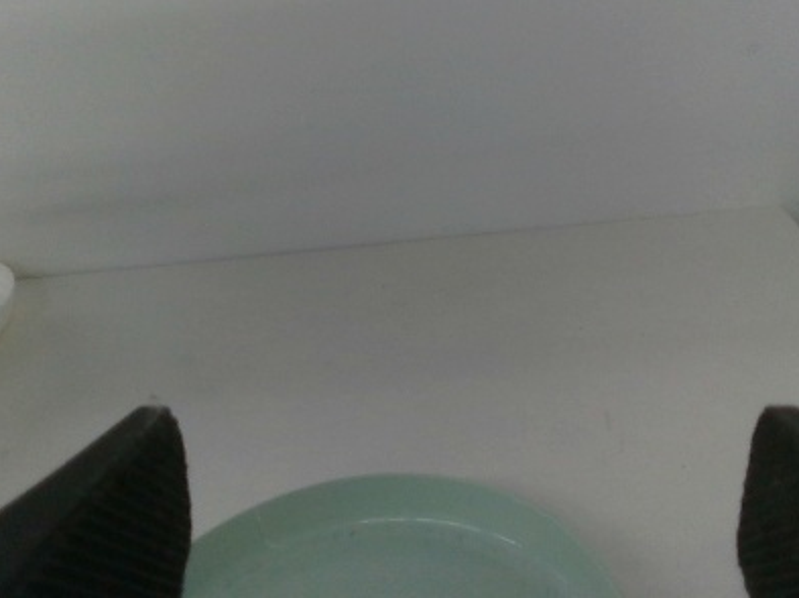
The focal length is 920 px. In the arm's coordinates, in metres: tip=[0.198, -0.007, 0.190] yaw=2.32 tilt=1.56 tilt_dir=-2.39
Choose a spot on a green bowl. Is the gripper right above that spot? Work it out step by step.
Green bowl: pixel (369, 535)
Spot straight below the gripper: below the picture
Offset right in the picture ≈ -0.049 m
Offset up in the picture ≈ 0.214 m
Picture right, in the arm's axes = (cos(yaw), sin(yaw)) = (cos(2.32), sin(2.32)) = (-0.681, 0.732)
Picture up, in the arm's axes = (-sin(yaw), cos(yaw)) = (-0.732, -0.681)
Move = offset right × picture right + offset up × picture up = -0.049 × (-0.681, 0.732) + 0.214 × (-0.732, -0.681) = (-0.123, -0.182) m
New position = tip + move = (0.198, -0.007) + (-0.123, -0.182) = (0.075, -0.189) m
Distance to move = √((-0.123)² + (-0.182)²) = 0.220 m
Lined up (within 0.02 m)? 0.220 ≥ 0.02, so no
